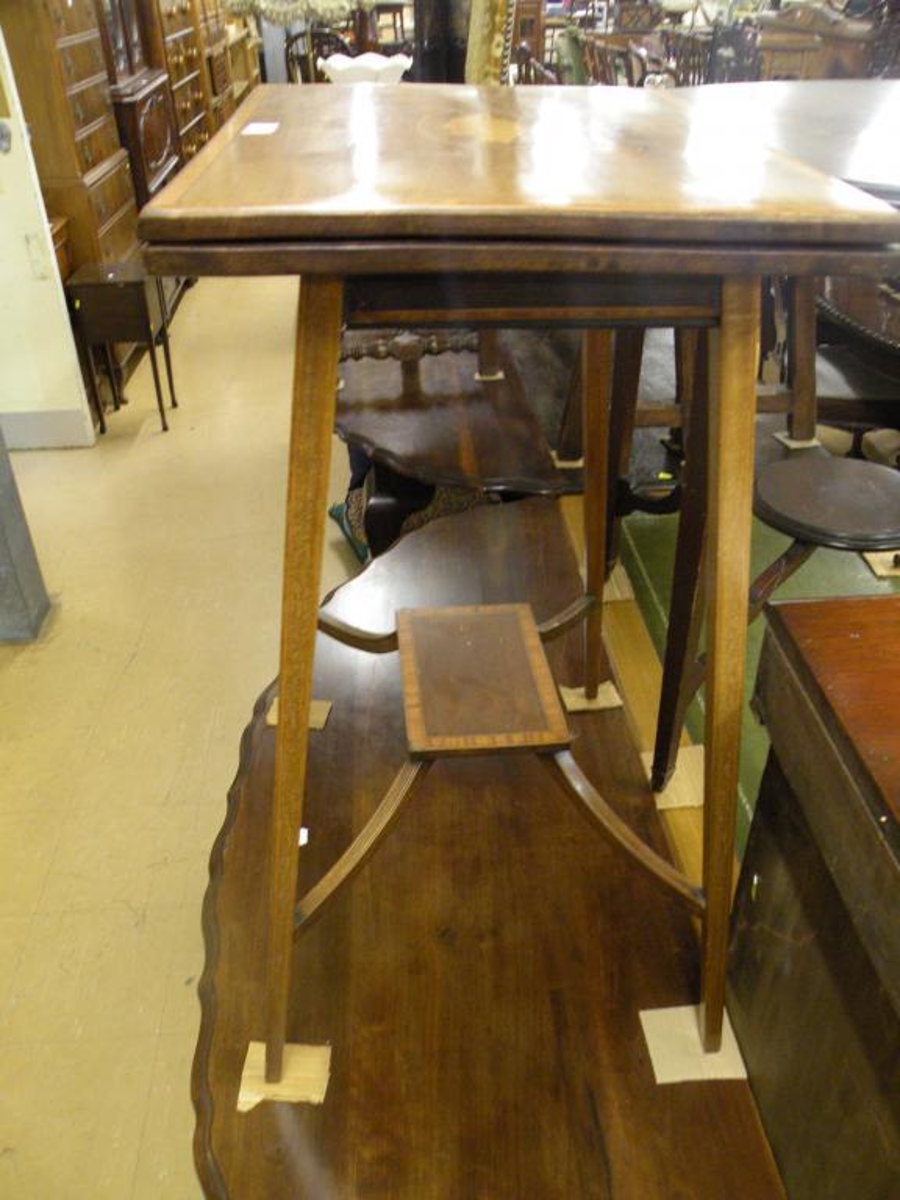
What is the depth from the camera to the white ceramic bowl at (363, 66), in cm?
306.6
